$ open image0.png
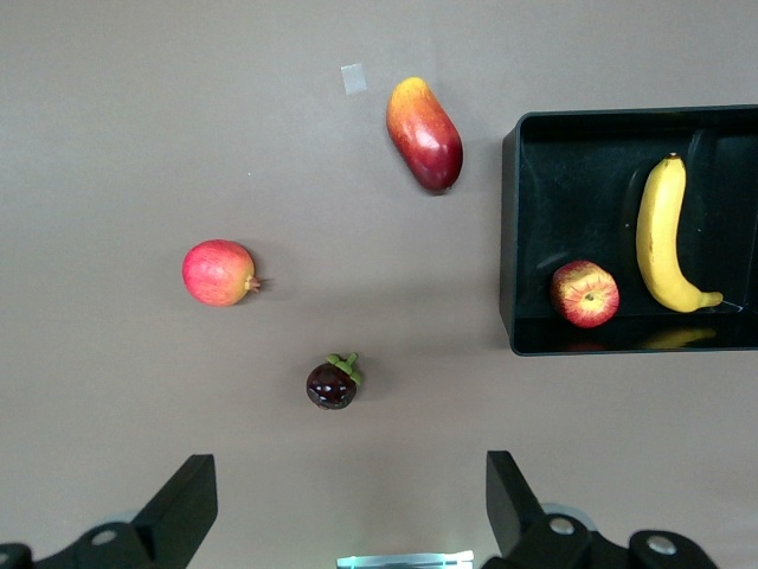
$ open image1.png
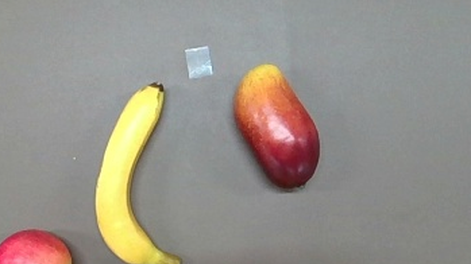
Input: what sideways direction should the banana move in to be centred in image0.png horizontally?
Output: left
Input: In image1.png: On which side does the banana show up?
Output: left
